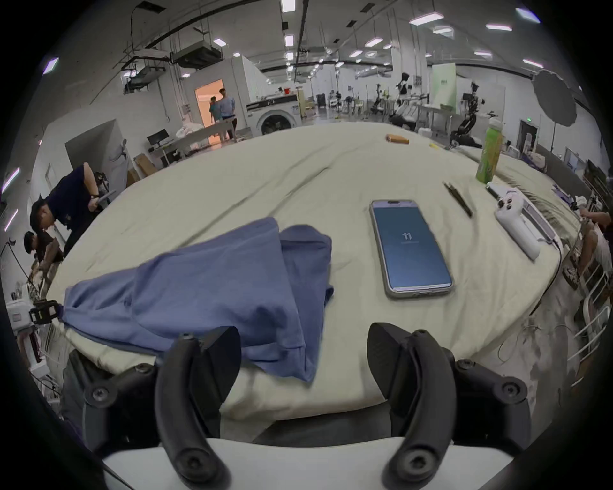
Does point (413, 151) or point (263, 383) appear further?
point (413, 151)

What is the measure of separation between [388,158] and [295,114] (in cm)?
181.8

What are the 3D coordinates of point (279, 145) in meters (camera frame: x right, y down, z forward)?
(-0.106, -0.384, 0.625)

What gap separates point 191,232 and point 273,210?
0.16 meters

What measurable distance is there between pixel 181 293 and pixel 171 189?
1.668 feet

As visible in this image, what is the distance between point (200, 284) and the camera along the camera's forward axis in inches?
8.25

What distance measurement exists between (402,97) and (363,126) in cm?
428.1

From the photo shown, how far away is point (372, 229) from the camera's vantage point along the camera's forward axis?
0.738 feet

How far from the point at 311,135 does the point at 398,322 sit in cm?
77.3

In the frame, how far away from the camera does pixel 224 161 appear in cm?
60.6

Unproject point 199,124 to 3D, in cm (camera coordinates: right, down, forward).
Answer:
(-139.6, -157.5, 174.5)

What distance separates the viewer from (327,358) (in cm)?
12.9

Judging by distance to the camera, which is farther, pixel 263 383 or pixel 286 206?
pixel 286 206

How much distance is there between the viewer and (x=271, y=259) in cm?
20.6

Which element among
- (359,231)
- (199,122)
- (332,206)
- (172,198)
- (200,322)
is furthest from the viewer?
(199,122)

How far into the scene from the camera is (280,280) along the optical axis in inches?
7.29

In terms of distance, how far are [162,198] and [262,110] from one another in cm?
175.5

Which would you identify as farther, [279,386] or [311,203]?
[311,203]

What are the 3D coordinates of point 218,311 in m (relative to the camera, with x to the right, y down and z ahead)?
(-0.097, 0.073, 0.177)

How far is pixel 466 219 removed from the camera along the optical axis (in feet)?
0.69

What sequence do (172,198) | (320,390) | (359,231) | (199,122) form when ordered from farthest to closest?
(199,122) → (172,198) → (359,231) → (320,390)

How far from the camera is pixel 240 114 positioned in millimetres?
5098

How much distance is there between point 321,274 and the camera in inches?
6.48
